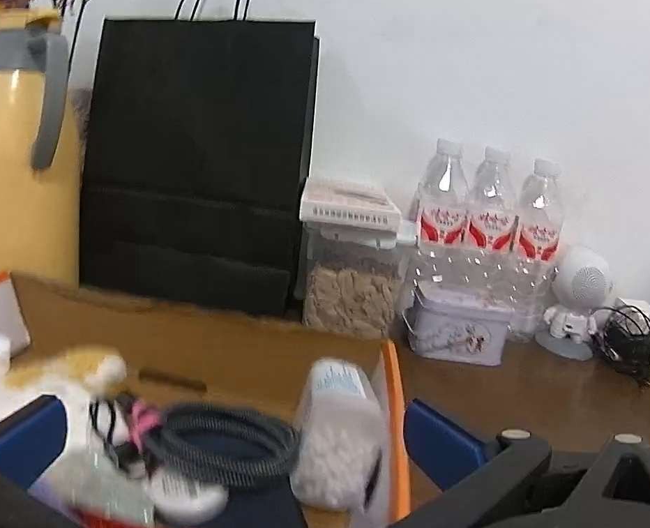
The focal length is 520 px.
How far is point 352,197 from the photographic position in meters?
0.536

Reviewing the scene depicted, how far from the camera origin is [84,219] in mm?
557

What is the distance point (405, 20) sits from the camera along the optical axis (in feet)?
1.936

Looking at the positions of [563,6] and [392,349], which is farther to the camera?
[563,6]

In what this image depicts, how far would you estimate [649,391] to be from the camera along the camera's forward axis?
52.6 centimetres

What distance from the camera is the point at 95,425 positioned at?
0.244m

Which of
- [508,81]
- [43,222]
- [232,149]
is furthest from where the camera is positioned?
[508,81]

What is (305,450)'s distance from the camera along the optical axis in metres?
0.278

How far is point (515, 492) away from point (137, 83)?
0.564 meters

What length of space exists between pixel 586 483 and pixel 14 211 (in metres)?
0.480

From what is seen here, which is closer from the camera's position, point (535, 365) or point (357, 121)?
point (535, 365)

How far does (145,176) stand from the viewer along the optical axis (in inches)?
21.52

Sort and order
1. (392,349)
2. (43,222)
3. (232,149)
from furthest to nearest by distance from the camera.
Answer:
(232,149) → (43,222) → (392,349)

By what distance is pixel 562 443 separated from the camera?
15.79 inches

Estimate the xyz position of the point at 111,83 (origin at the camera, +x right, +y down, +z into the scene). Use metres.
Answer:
(-0.235, -0.208, 0.527)

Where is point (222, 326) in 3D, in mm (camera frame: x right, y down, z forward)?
(-77, 47, 385)

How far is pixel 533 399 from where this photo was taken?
0.477 m

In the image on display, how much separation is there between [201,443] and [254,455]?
0.099ft

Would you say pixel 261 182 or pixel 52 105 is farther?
pixel 261 182

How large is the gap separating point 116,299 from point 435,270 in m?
0.367

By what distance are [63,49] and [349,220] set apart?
11.98 inches

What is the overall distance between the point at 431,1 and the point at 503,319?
15.31 inches

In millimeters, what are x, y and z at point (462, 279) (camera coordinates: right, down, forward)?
(165, 17, 605)
